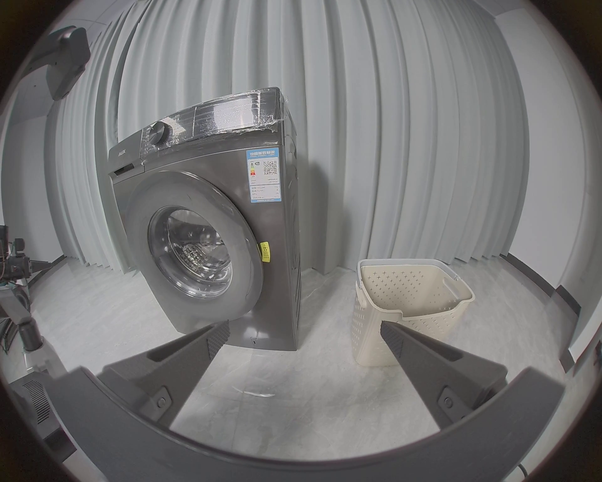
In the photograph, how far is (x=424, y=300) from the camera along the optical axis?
0.597 metres

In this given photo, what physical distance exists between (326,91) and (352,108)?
16.6 centimetres

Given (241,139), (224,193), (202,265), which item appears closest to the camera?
(241,139)

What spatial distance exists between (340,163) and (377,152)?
8.30 inches

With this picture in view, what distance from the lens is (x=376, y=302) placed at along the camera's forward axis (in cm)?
64.5

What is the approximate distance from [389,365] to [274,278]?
1.877 feet

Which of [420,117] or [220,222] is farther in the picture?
[420,117]

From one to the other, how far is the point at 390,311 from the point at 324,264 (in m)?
0.670

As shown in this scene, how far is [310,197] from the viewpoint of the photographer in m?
0.905

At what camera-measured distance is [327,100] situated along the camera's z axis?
64.4 centimetres

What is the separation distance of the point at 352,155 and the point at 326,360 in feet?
3.270

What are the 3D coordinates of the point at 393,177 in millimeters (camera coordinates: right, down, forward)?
(524, -363, 819)

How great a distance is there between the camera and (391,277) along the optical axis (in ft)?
1.945

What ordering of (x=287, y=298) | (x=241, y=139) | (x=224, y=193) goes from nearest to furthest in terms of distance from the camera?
(x=241, y=139) < (x=224, y=193) < (x=287, y=298)

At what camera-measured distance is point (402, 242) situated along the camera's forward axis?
98.8 centimetres

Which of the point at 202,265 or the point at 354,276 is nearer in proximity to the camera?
the point at 202,265

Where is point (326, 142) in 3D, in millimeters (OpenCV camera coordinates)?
(127, -497, 742)

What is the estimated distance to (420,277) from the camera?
1.901 ft

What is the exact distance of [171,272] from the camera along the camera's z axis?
46.4 cm

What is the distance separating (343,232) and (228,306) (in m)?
0.783

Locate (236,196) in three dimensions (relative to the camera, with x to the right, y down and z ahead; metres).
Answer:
(-0.141, -0.097, 0.334)

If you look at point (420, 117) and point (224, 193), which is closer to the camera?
point (224, 193)

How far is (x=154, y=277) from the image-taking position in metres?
0.458
